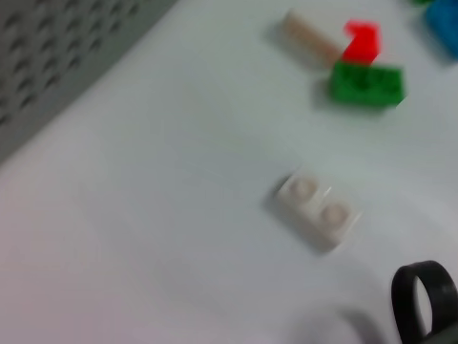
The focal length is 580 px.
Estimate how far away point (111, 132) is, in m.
0.236
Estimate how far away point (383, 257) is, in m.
0.237
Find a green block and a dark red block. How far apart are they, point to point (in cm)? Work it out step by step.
Green block: at (378, 86), depth ≈ 26.1 cm
Dark red block: at (364, 48), depth ≈ 26.9 cm
Difference in the image plane ≈ 1.9 cm
Depth difference = 26.9 - 26.1 = 0.8 cm
Distance = √(difference in the image plane² + depth difference²) = √(1.9² + 0.8²) = 2.1 cm
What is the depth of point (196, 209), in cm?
22.9
